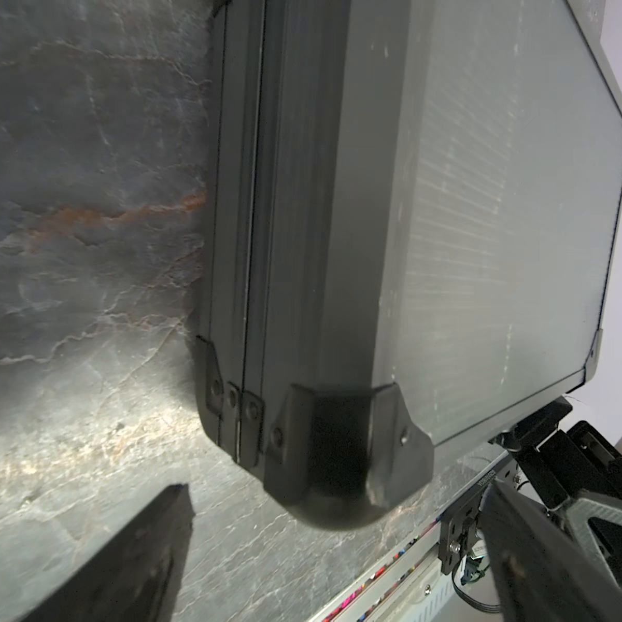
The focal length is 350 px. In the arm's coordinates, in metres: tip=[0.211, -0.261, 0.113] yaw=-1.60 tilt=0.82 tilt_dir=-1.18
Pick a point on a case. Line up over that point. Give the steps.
Case: at (423, 132)
Where the gripper would land: (199, 406)
Gap right in the picture ~ 0.034 m
Gap up in the picture ~ 0.095 m
Picture right, in the arm's axes = (cos(yaw), sin(yaw)) = (cos(-1.60), sin(-1.60)) = (-0.029, -1.000)
Picture up, in the arm's axes = (-sin(yaw), cos(yaw)) = (1.000, -0.029)
Move = gap right * picture right + gap up * picture up = 0.034 * (-0.029, -1.000) + 0.095 * (1.000, -0.029) = (0.094, -0.037) m
Goal = tip + move = (0.211, -0.261) + (0.094, -0.037) = (0.305, -0.298) m
Length of the move = sqrt(0.094**2 + (-0.037)**2) = 0.101 m
Lined up before the move (within 0.02 m)? 0.101 >= 0.02, so no
